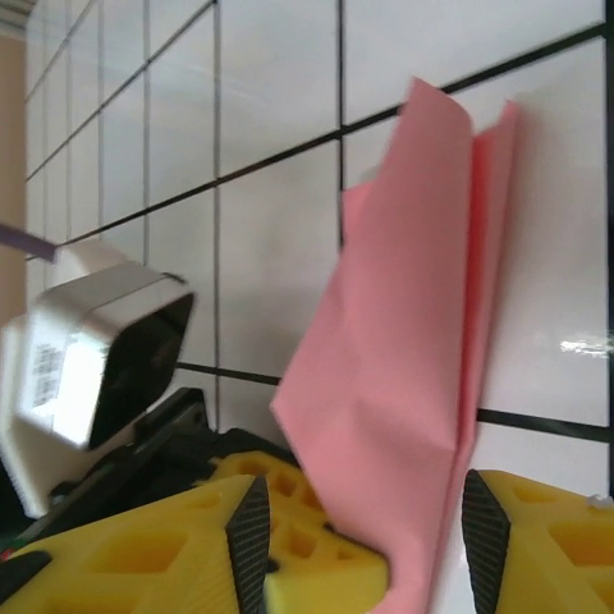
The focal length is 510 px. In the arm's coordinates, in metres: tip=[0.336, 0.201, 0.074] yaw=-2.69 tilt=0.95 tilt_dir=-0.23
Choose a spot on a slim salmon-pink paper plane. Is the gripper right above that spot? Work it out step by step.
Slim salmon-pink paper plane: pixel (376, 399)
Spot straight below the gripper: (538, 448)
Error right in the image ≈ -0.031 m
Error up in the image ≈ 0.014 m
Image right, in the arm's axes = (cos(yaw), sin(yaw)) = (cos(-2.69), sin(-2.69)) = (-0.900, -0.436)
Image up, in the arm's axes = (-sin(yaw), cos(yaw)) = (0.436, -0.900)
Move = error right * image right + error up * image up = -0.031 * (-0.900, -0.436) + 0.014 * (0.436, -0.900) = (0.034, 0.001) m
Target = tip + move = (0.336, 0.201) + (0.034, 0.001) = (0.370, 0.202) m
Length of the move = sqrt(0.034^2 + 0.001^2) = 0.034 m
Lined up (within 0.02 m)? 0.034 >= 0.02, so no
